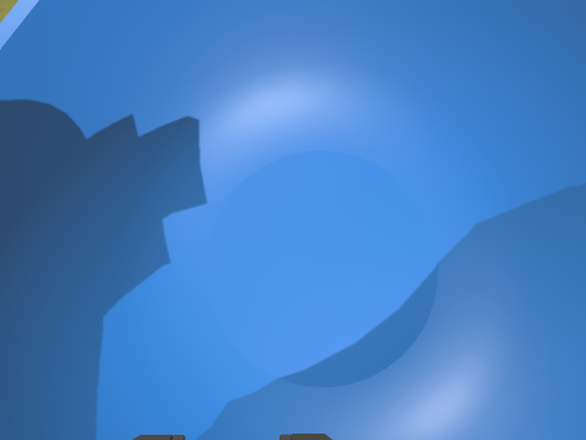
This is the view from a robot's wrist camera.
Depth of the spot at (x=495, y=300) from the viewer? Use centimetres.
Approximately 17.8 cm.
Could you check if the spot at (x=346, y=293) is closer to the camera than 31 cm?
Yes.
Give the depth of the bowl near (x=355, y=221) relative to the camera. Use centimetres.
Approximately 18.0 cm.
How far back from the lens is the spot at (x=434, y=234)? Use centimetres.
Approximately 18.3 cm.
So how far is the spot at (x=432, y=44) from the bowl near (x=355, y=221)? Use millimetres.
Approximately 55 mm.
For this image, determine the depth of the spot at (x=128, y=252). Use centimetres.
Approximately 16.0 cm.
